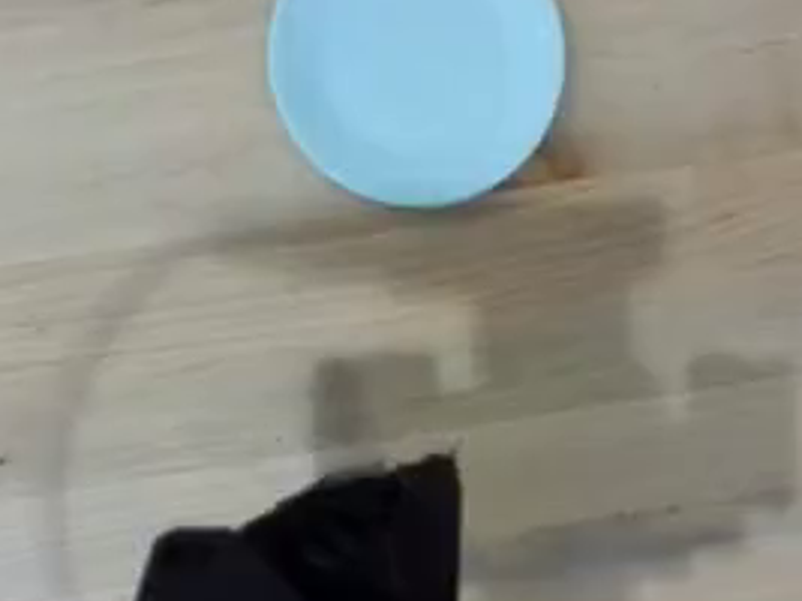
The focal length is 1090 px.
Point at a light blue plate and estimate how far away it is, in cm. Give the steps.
Pixel: (419, 58)
Endpoints: (265, 57), (566, 57)
Size in the image = 566 - 265 = 301 px
Actual size: about 11.6 cm
Distance from the camera = focal length * actual size / size in the image = 1090 * 11.6 / 301 = 42.0 cm
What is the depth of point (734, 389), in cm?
45.0
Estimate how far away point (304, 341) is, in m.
0.439
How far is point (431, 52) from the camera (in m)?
0.426
